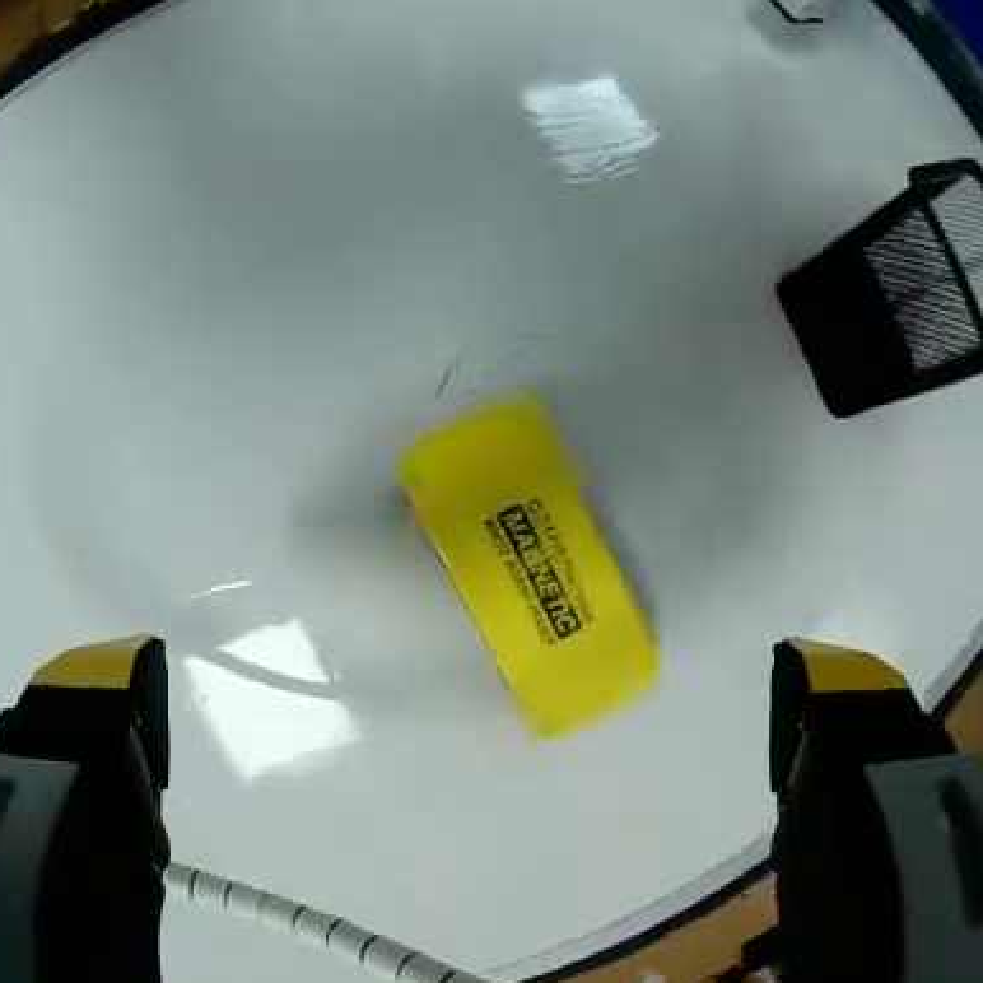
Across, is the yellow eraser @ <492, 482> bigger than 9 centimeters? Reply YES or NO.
NO
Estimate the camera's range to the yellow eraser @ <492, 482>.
roughly 16.5 centimeters
